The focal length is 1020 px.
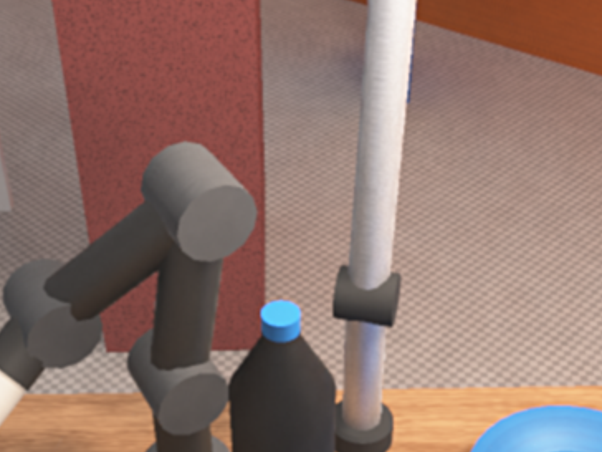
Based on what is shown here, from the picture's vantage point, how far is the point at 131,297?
6.995 feet

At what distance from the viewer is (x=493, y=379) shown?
215.6 cm

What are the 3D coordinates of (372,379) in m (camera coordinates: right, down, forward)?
(0.072, 0.153, 1.020)

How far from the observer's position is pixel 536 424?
1089 millimetres

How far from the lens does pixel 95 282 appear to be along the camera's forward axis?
2.909 ft

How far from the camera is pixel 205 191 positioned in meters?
0.809

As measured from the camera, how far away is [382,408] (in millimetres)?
1085

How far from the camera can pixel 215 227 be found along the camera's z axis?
83.3 cm

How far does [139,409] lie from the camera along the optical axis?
3.708 ft

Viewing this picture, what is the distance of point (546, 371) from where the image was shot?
2177mm
